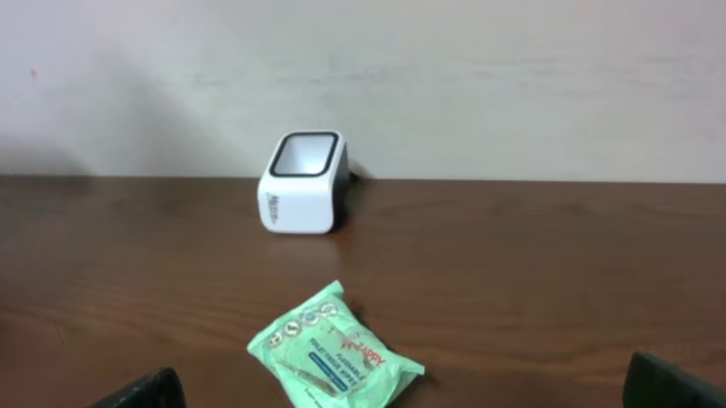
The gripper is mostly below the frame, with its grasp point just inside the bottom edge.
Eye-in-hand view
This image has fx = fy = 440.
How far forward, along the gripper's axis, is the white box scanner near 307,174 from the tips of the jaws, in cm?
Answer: approximately 39.6 cm
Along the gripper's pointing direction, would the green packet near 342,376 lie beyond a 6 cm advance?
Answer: yes
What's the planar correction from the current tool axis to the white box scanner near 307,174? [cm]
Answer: left 9.9 cm, down 6.2 cm
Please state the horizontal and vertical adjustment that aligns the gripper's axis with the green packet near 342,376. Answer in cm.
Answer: left 3.4 cm, down 12.3 cm
